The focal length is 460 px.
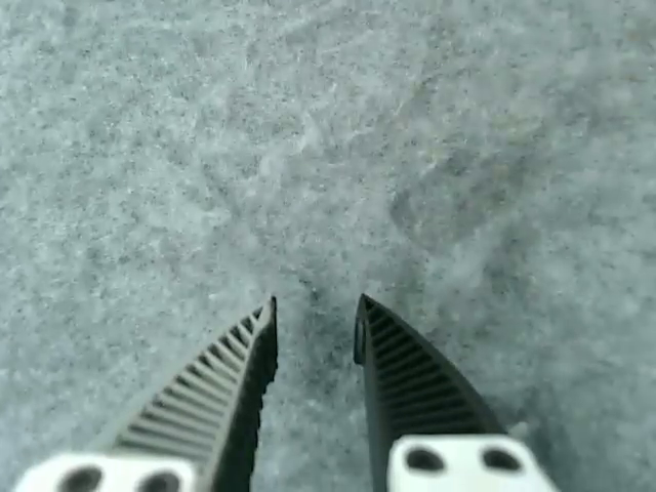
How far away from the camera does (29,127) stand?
0.17 meters

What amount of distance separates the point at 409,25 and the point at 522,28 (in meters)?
0.04

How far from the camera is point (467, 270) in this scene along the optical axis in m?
0.15

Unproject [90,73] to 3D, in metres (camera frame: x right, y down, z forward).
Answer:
(-0.092, -0.069, 0.181)

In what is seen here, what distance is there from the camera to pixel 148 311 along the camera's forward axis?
0.496 feet

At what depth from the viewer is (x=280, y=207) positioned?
6.22 inches

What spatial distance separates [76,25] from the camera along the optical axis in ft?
0.62

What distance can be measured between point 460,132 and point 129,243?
12.1 cm

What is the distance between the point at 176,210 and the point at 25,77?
3.52 inches

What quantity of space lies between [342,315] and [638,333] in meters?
0.09

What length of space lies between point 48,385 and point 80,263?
40 mm

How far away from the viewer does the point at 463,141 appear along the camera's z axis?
16.1 cm

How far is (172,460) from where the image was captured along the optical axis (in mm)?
71

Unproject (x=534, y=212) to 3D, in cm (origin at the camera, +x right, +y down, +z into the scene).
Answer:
(6.8, -1.2, 15.2)

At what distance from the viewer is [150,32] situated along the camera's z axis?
0.18 meters

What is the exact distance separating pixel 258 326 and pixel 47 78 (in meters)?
0.14

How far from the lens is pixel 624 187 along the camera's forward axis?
154 millimetres

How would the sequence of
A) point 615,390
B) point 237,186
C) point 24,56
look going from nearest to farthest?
point 615,390
point 237,186
point 24,56

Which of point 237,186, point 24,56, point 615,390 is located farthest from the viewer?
point 24,56

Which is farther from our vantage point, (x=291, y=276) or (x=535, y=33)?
(x=535, y=33)

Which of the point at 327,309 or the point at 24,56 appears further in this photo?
the point at 24,56

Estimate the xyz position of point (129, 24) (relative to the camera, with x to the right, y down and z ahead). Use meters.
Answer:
(-0.080, -0.091, 0.187)

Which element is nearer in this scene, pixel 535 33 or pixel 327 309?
pixel 327 309
